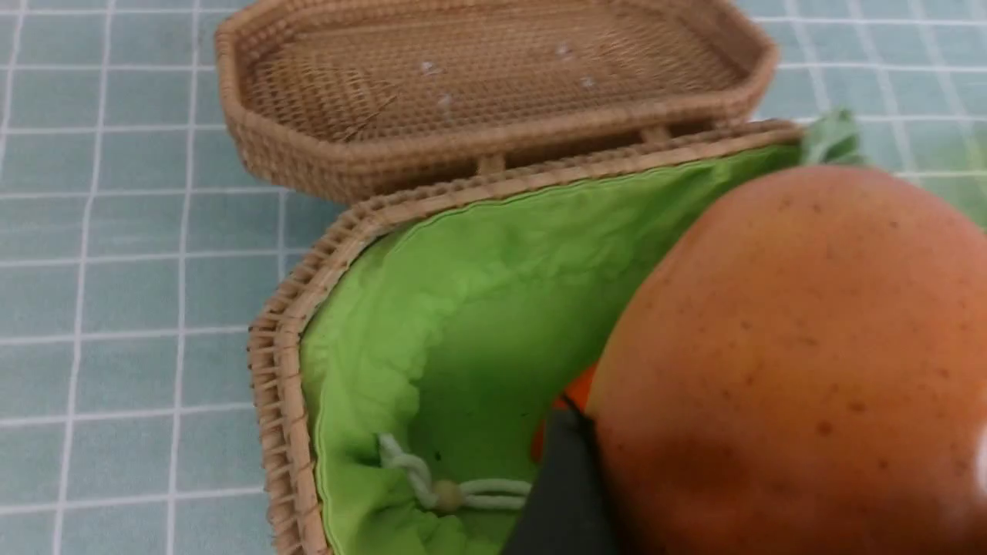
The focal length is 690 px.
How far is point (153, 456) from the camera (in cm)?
33.2
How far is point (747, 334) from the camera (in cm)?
8.7
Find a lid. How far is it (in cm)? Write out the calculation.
Pixel: (493, 85)
Opposite edges: (220, 101), (759, 101)
Size in the image = 759 - 220 = 539 px
Actual size ~ 26.0 cm
Distance from the camera = focal length * actual size / size in the image = 690 * 26.0 / 539 = 33.3 cm
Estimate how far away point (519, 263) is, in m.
0.342
